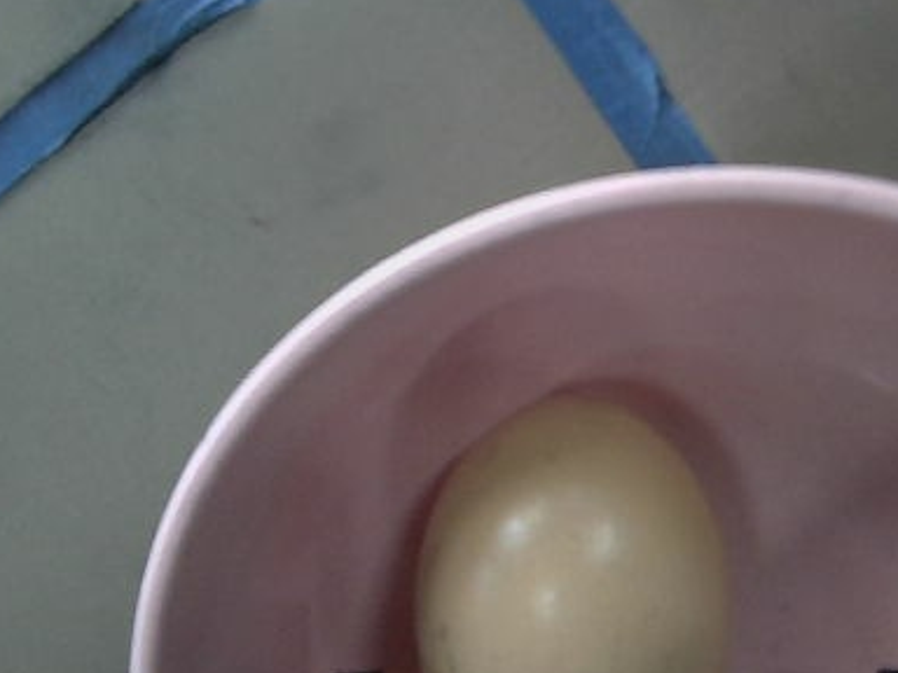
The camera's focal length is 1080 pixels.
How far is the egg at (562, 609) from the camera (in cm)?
14.6
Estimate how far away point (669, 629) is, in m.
0.139
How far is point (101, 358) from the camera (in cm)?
17.8
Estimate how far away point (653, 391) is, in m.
0.159
